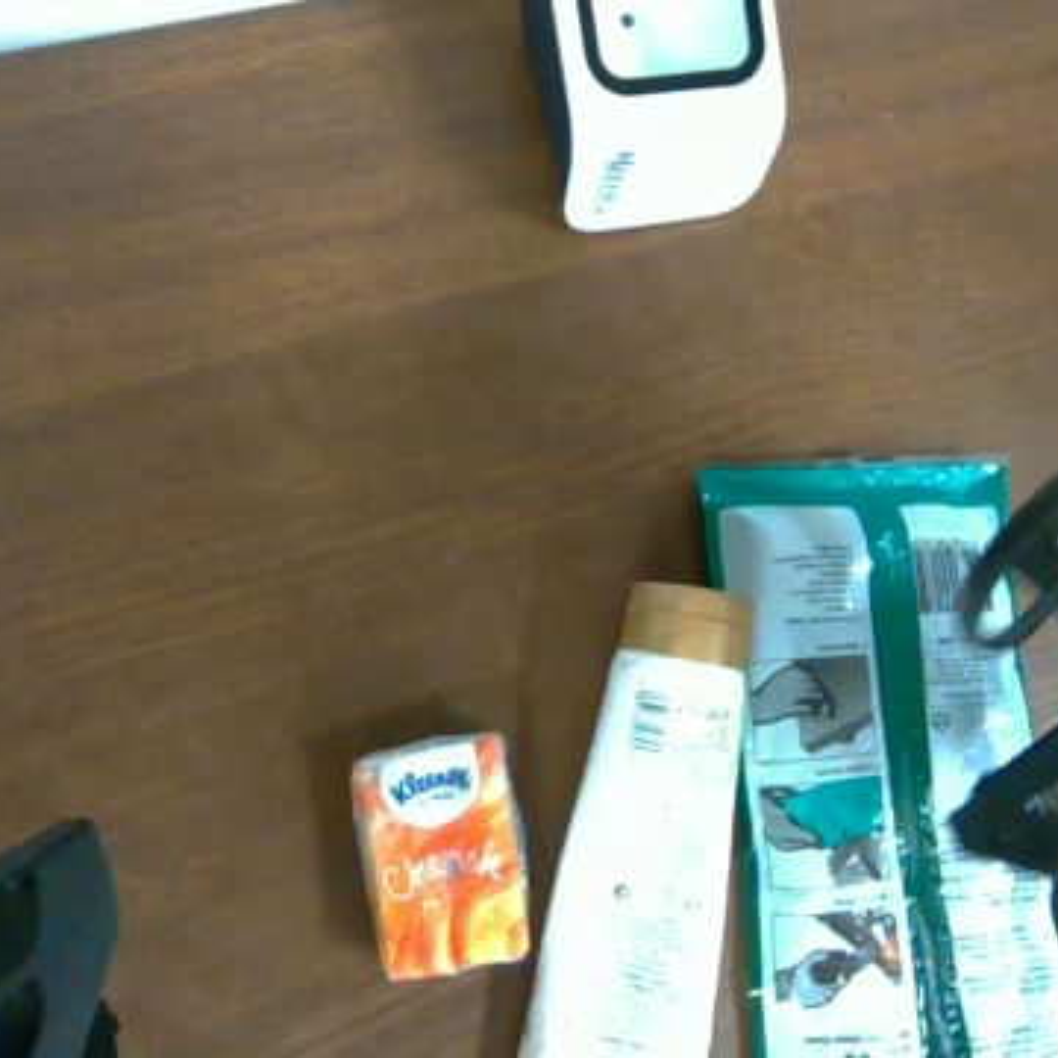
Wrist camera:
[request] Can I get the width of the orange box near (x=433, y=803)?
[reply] about 54 mm
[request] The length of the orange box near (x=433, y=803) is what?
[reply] about 79 mm
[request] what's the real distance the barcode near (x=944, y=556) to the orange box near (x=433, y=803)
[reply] about 229 mm
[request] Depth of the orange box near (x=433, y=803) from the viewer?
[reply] about 334 mm
